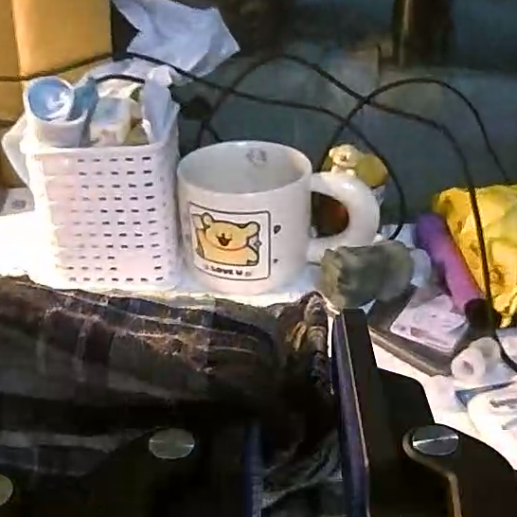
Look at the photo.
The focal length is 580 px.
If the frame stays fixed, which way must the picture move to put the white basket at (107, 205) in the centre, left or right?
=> Right
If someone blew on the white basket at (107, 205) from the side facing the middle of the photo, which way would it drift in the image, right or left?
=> Left
